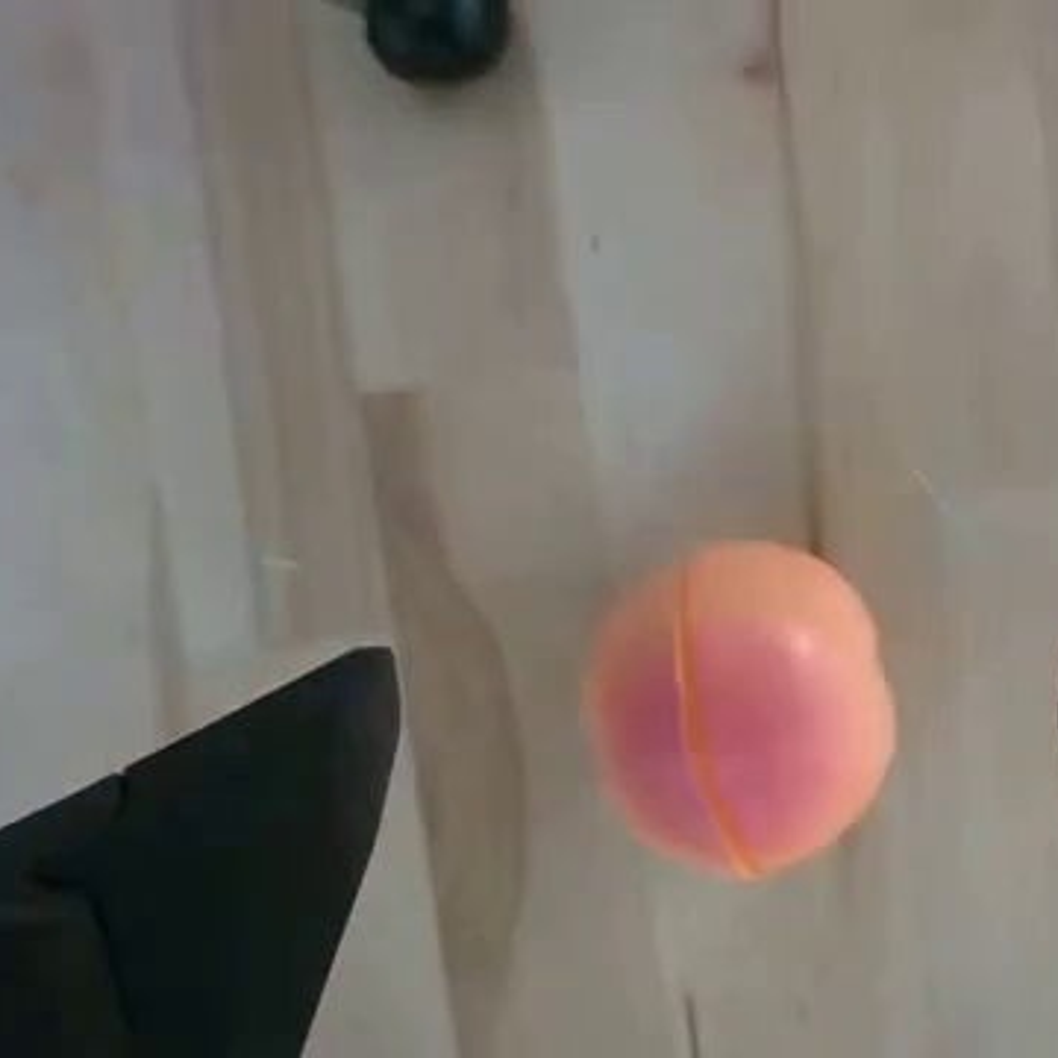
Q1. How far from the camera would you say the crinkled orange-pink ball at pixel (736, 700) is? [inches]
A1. It's about 6 in away.

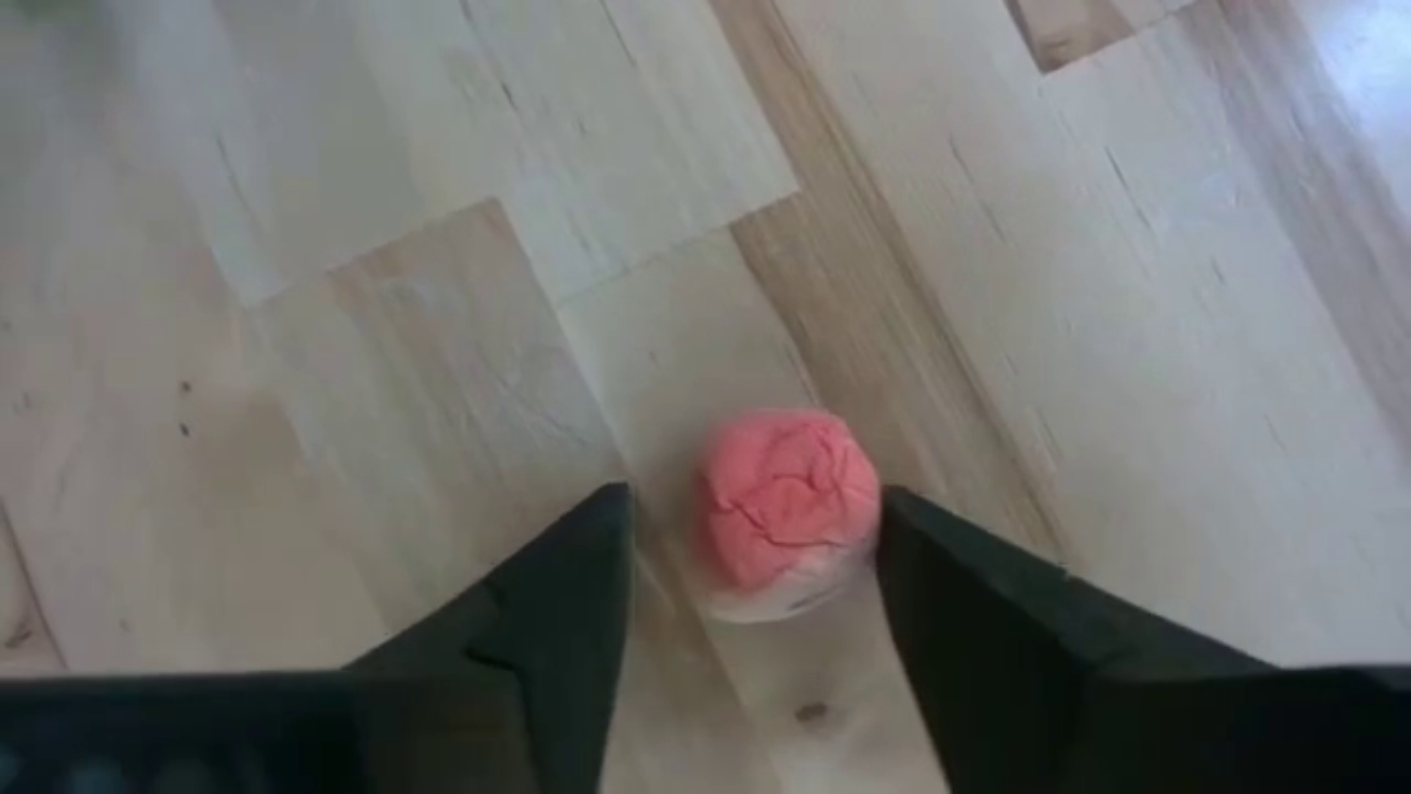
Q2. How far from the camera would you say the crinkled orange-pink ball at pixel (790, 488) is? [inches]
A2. It's about 4 in away.

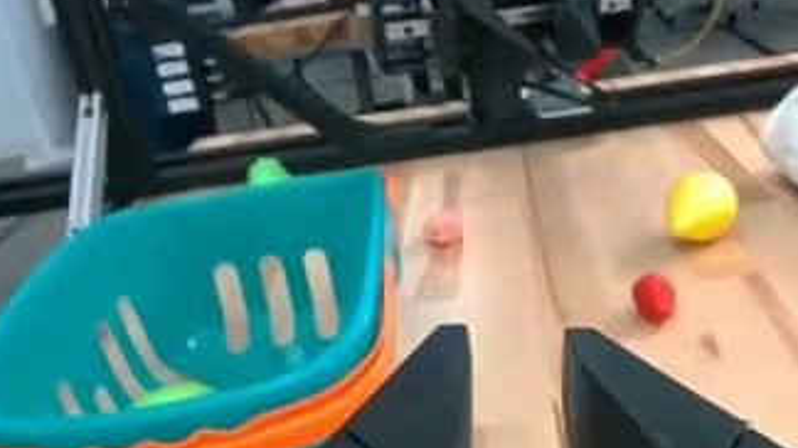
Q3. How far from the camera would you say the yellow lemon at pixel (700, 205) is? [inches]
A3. It's about 20 in away.

